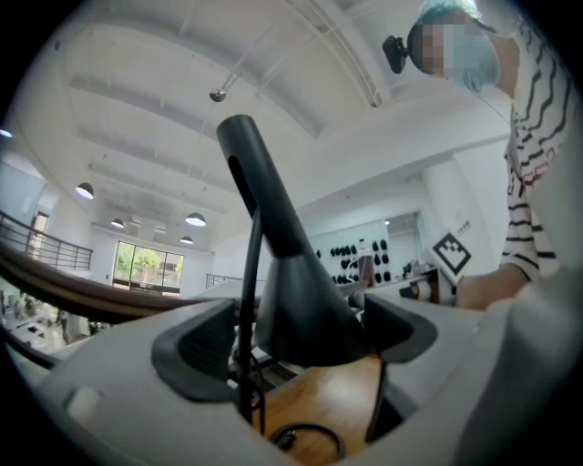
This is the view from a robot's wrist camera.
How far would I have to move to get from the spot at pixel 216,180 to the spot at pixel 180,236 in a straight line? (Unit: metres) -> 3.83
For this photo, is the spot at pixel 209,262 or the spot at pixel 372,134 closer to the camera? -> spot at pixel 372,134
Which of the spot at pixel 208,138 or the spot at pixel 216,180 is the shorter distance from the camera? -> spot at pixel 208,138
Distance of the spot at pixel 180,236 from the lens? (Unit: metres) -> 5.39
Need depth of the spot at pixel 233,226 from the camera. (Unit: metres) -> 4.54
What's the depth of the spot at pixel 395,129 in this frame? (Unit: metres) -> 1.34
